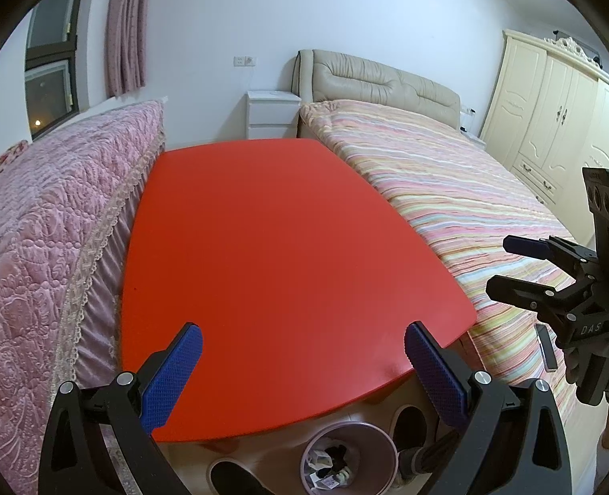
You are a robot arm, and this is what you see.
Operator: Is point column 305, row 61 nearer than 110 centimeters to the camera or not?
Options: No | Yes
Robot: No
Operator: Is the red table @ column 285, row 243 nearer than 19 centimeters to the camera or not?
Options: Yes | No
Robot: No
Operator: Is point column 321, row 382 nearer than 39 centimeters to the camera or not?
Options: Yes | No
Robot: Yes
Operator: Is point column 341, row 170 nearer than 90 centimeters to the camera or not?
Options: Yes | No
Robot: Yes
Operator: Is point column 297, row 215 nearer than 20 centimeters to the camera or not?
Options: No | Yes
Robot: No
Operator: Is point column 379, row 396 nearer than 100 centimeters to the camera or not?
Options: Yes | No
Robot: Yes
